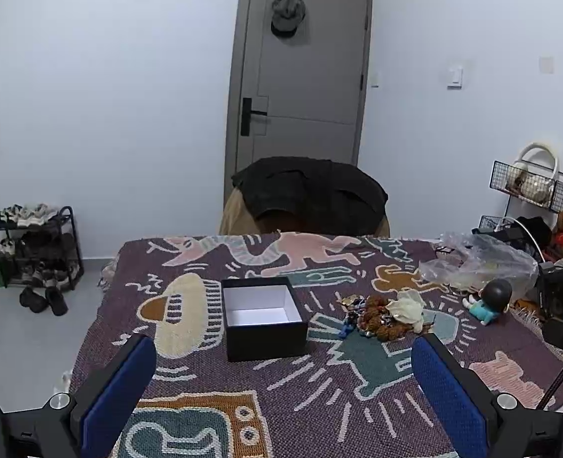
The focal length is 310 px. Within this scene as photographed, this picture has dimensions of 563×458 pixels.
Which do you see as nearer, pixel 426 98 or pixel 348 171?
pixel 348 171

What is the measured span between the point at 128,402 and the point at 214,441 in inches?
9.27

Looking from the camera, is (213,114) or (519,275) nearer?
(519,275)

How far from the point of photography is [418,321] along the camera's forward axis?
44.5 centimetres

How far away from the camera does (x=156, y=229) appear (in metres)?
1.870

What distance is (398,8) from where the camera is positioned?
1373 millimetres

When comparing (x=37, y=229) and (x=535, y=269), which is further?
(x=37, y=229)

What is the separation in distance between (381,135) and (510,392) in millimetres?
1654

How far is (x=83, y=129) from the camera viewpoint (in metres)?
1.499

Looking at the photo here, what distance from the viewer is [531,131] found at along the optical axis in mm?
755

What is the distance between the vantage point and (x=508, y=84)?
814 mm

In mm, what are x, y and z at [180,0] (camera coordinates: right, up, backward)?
(-597, 1367, -1374)

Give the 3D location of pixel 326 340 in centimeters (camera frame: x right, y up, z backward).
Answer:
(6.5, -16.1, -42.1)

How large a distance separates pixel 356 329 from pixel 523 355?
0.319 metres

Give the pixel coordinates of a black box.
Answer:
(263, 319)

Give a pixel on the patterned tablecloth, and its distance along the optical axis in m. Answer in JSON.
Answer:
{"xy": [304, 403], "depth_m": 0.312}

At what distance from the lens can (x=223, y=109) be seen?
1.709 m

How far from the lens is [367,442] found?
259 millimetres

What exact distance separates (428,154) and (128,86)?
167.6 cm
